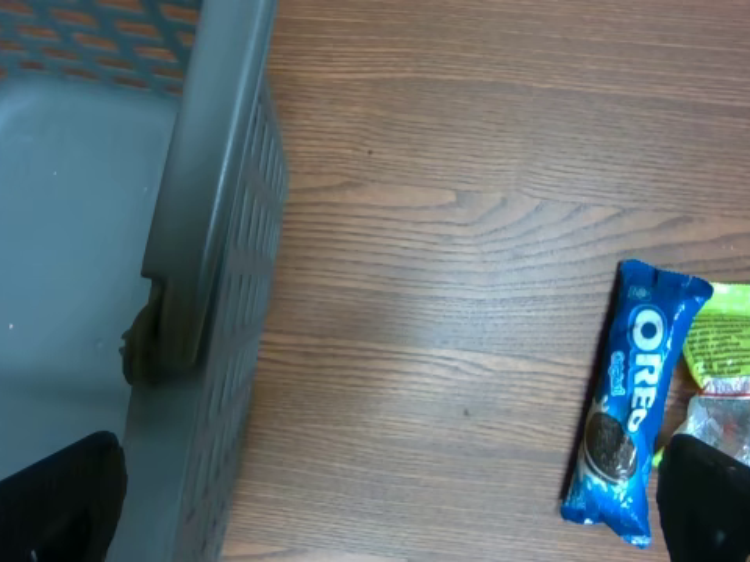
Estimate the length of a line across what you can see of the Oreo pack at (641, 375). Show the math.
Physical span ≈ 18.7 cm
Edge pixels: (605, 522), (668, 272)
Span in the image = √((668 − 605)² + (522 − 272)²) = 258 px
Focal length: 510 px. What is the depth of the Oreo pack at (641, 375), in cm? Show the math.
Depth = focal length × physical span / span in the image = 510 × 18.7 / 258 = 37.0 cm
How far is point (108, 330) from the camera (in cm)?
38.0
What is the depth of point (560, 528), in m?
0.389
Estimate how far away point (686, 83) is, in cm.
40.1
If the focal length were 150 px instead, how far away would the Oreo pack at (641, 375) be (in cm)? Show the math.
Depth = focal length × physical span / span in the image = 150 × 18.7 / 258 = 10.9 cm
